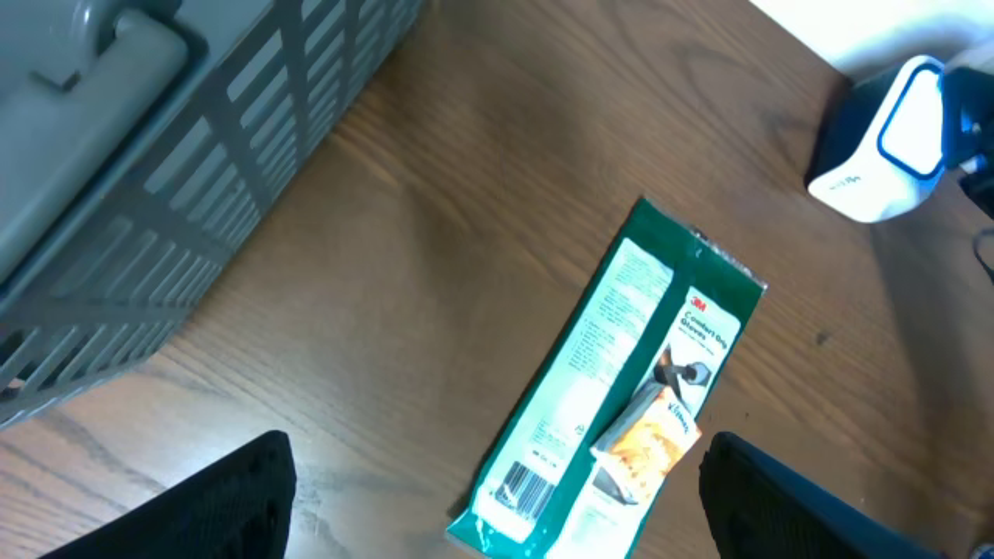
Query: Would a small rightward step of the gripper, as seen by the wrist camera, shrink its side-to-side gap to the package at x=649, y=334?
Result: yes
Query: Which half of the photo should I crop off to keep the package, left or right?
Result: left
